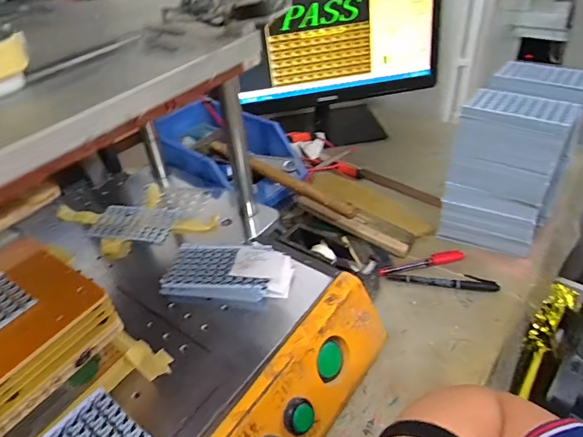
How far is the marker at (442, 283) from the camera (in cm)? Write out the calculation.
Opposite edges: (384, 277), (500, 286)
Actual size parallel to the image plane ≈ 15.4 cm
Apparent size = √((500 - 384)² + (286 - 277)²) = 116 px
Focal length ≈ 430 px
Depth = focal length · actual size / apparent size = 430 · 15.4 / 116 = 57.1 cm
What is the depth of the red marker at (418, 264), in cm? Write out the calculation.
Opposite edges: (379, 271), (464, 253)
Actual size parallel to the image plane ≈ 12.1 cm
Apparent size = √((464 - 379)² + (271 - 253)²) = 87 px
Depth = focal length · actual size / apparent size = 430 · 12.1 / 87 = 59.8 cm
